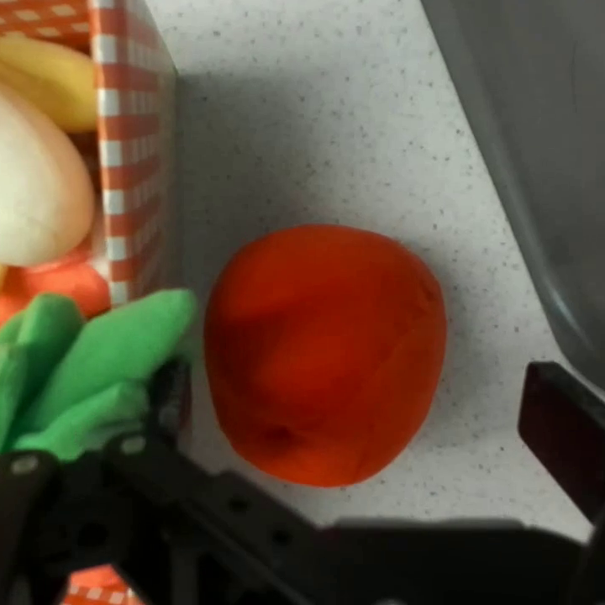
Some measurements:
Input: Does a 3 cm opening suffice to grasp the round plushy @ <323, 333> across its width?
(a) No
(b) Yes
Output: a
